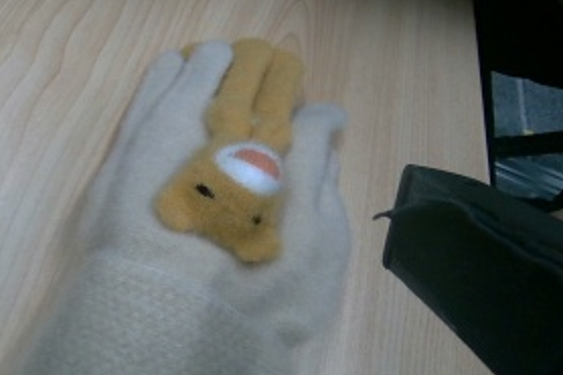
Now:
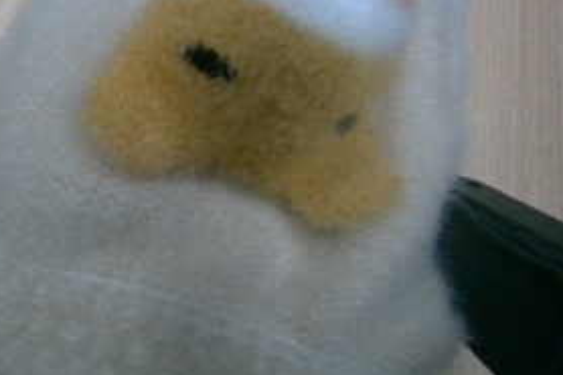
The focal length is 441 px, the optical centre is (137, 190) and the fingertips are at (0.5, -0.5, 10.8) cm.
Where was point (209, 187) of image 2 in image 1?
[202, 239]
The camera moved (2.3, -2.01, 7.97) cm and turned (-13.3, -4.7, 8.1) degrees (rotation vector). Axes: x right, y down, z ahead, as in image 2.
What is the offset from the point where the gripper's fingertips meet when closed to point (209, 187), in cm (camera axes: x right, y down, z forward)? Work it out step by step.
In image 1: (202, 239)
Lens distortion: small
Corrected for the turn = (202, 239) rotated by (13.3, 4.7, -8.1) degrees = (239, 124)
Shift in y = 124 - 187 = -63 px
Pixels from centre = 124 - 190 = -66 px
Depth = (focal length * move down - pixels from centre * move ahead) / shift = (441 * (-2.01) - (-66) * 7.97) / (-63) = (-886.41 - (-526.02)) / (-63) = -360.39 / (-63) = 5.7 cm
Right of the camera = (x - centre x) * depth / focal length = (209 - 137) * 5.7 / 441 = 0.9 cm
Down from the camera = (y - centre y) * depth / focal length = (187 - 190) * 5.7 / 441 = 0.0 cm
From the fingertips = (right, down, depth) - fingertips = (0.9, 0.0, 5.7) - (0.5, -0.5, 10.8) = (0.4, 0.5, -5.1) cm
Is that point where the fingertips would close? maybe
